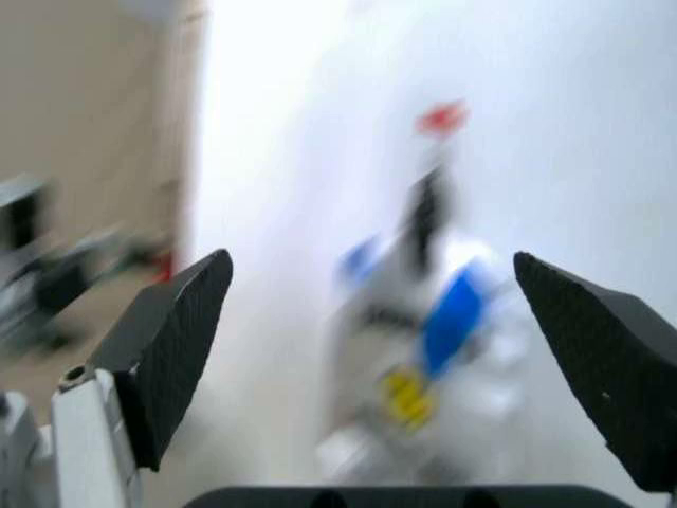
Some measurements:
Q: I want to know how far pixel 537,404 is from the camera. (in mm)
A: It's roughly 440 mm from the lens.
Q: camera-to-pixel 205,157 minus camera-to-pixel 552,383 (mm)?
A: Pixel 205,157 sits 627 mm further back.
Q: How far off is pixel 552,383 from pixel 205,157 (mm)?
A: That's roughly 981 mm.
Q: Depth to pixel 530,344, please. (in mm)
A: 401 mm.
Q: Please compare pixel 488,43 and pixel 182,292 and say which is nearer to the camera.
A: Pixel 182,292, I think.
